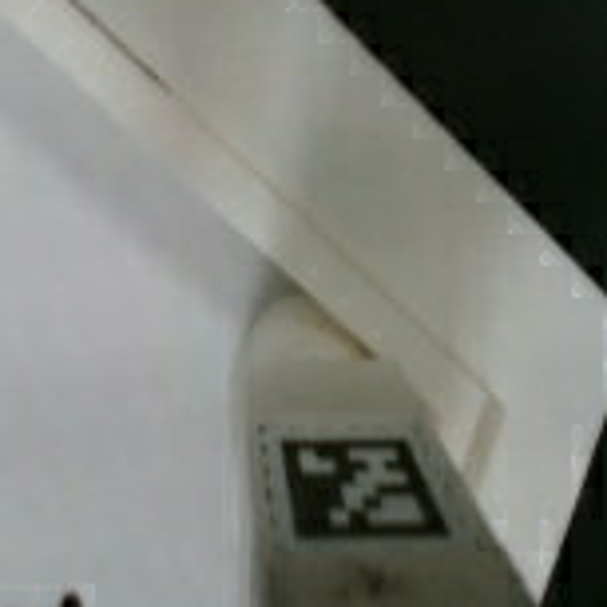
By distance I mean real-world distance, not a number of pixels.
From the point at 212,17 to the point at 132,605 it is eight centimetres.
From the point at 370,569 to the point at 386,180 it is five centimetres.
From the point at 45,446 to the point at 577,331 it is twelve centimetres.
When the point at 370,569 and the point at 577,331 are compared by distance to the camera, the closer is the point at 370,569.
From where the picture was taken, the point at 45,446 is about fourteen centimetres away.
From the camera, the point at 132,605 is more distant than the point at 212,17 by four centimetres.
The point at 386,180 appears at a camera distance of twelve centimetres.
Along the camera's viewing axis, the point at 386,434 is ten centimetres out.
